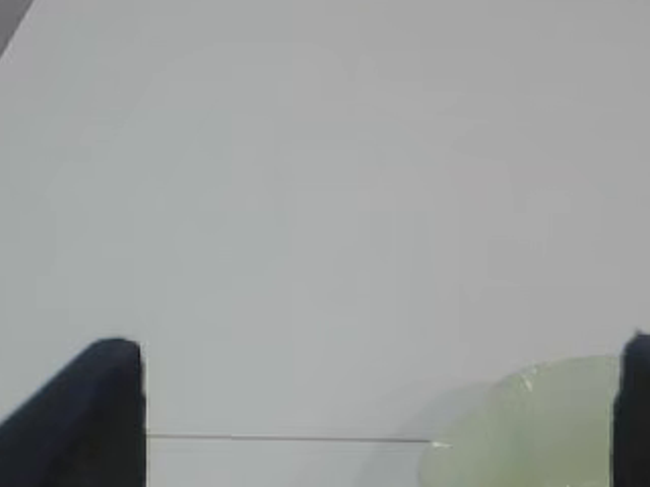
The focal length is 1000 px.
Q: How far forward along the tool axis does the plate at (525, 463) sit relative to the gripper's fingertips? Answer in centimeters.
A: Around 29.2 cm to go.
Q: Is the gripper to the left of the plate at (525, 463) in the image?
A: Yes
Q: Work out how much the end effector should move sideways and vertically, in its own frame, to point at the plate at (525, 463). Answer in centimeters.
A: The gripper should go 7.3 cm right and 24.2 cm down.
